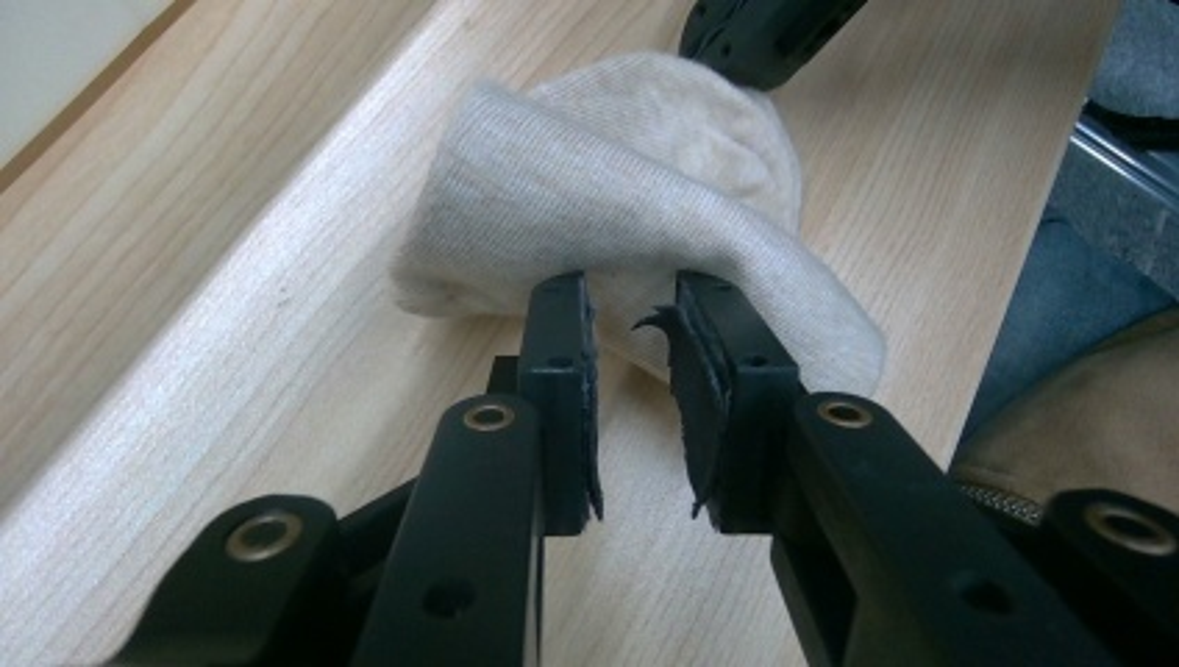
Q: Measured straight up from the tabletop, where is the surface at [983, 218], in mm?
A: Its height is 0 mm.
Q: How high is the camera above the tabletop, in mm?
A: The camera is at 133 mm.
